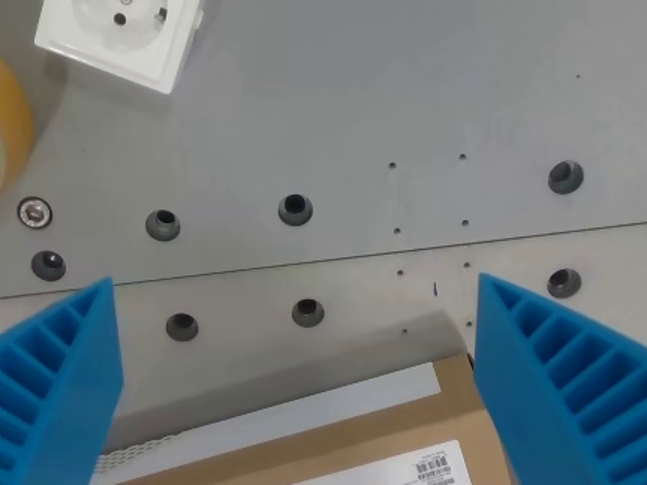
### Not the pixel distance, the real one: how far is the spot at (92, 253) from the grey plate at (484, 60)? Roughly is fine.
Best guess: 225 millimeters.

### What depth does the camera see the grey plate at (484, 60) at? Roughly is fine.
Approximately 453 millimeters.

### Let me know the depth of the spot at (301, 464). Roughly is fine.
It's 464 millimeters away.

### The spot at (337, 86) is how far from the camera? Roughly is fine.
Estimated at 454 millimeters.

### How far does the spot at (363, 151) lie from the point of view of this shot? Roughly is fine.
It's about 468 millimeters away.

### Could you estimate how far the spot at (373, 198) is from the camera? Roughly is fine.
Maybe 477 millimeters.

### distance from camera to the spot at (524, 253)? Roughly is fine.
The camera is 493 millimeters from the spot at (524, 253).

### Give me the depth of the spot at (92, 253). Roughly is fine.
Roughly 481 millimeters.

